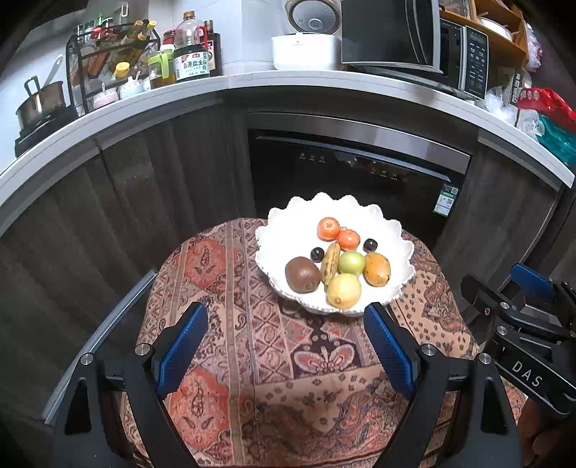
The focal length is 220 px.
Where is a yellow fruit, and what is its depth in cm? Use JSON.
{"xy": [345, 288], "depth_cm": 31.1}
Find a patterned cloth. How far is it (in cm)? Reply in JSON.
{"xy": [280, 386], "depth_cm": 26.2}
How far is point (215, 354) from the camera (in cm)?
29.5
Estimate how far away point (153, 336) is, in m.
0.306
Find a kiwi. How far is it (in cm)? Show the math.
Pixel: (302, 275)
Opposite edges: (297, 257), (308, 292)
Apparent size = sqrt((308 - 297)^2 + (292 - 257)^2) = 37 px
Actual size: about 5.9 cm
Depth = focal length * actual size / apparent size = 220 * 5.9 / 37 = 35.1 cm
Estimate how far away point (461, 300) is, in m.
0.592
